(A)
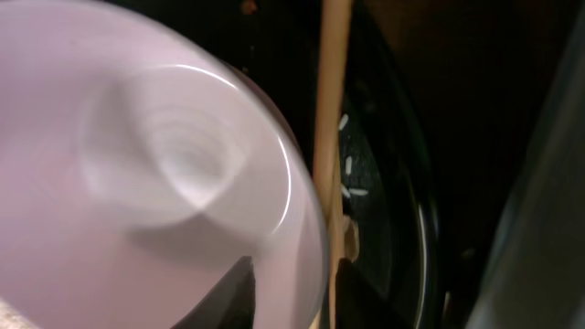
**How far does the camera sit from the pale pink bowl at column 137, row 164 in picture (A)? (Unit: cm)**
approx. 12.5 cm

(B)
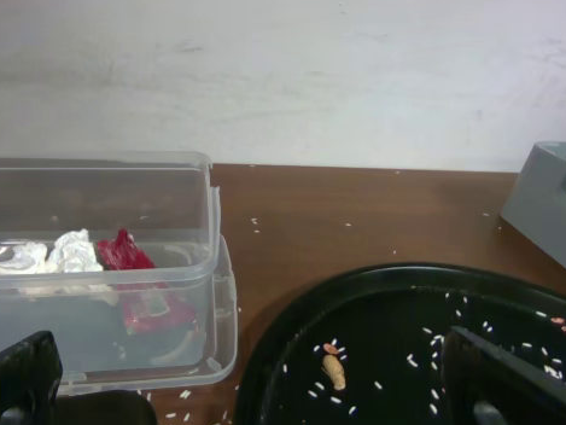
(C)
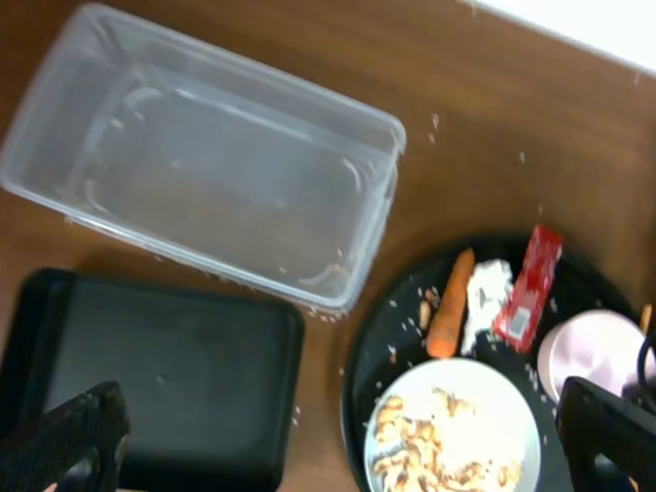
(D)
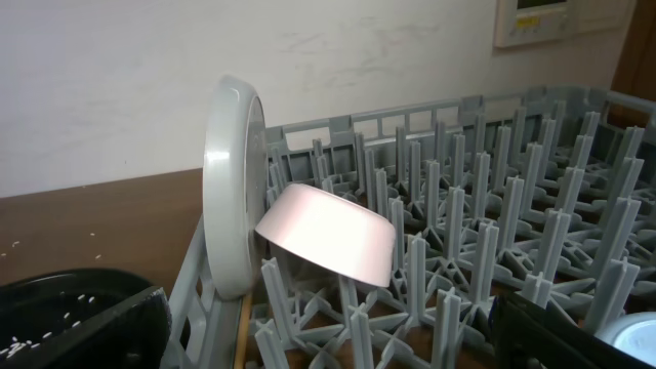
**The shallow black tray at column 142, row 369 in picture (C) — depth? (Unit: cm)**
approx. 45.1 cm

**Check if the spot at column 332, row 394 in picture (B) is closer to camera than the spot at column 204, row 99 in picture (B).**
yes

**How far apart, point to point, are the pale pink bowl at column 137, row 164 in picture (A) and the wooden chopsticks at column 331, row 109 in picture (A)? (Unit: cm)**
approx. 8.8 cm

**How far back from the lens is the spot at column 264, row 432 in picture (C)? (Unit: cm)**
approx. 45.0 cm

